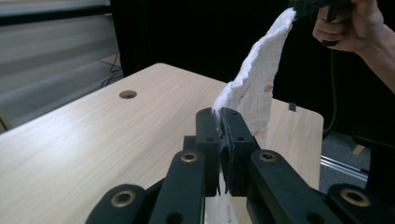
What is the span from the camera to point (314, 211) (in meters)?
0.049

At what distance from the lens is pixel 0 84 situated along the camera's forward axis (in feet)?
4.005

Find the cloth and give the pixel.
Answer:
[253, 88]

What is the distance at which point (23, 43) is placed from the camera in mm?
1240

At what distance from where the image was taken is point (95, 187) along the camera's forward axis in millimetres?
341

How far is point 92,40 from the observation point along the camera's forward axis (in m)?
1.606

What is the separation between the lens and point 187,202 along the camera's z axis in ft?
0.173

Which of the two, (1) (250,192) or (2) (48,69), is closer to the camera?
(1) (250,192)

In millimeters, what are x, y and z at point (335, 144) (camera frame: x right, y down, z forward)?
(1001, 240, 1464)

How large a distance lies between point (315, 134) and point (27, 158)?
0.632m

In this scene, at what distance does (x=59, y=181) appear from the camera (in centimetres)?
34.5

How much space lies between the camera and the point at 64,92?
5.328 feet

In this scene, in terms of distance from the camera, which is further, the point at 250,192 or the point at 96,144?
the point at 96,144

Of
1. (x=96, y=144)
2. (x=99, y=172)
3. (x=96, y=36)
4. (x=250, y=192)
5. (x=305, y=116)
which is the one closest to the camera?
(x=250, y=192)

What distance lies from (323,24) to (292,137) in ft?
0.870

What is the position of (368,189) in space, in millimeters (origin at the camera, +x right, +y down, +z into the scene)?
(441, 198, 518)

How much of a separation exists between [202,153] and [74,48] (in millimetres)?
1780

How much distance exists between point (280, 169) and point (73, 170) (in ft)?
1.320
